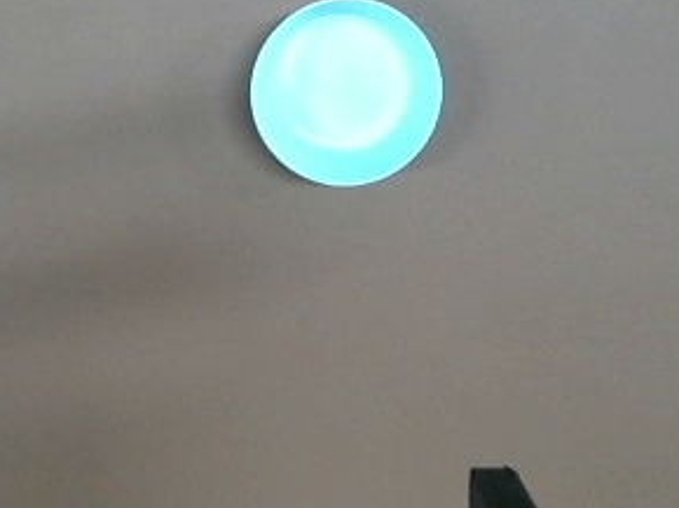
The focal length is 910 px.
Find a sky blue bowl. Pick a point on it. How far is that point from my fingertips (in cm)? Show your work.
Where the fingertips would meet: pixel (203, 485), depth ≈ 16.4 cm
Sky blue bowl: pixel (347, 87), depth ≈ 60.0 cm
Ahead = object depth - fingertip depth = 60.0 - 16.4 = 43.6 cm
Right of the fingertips ≈ 6.6 cm
Down from the fingertips ≈ -10.5 cm
Distance = sqrt(ahead^2 + right^2 + down^2) = sqrt(43.6^2 + 6.6^2 + (-10.5)^2) = 45.3 cm
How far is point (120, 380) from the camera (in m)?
0.655
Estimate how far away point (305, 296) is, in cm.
64.1
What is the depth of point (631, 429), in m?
0.659
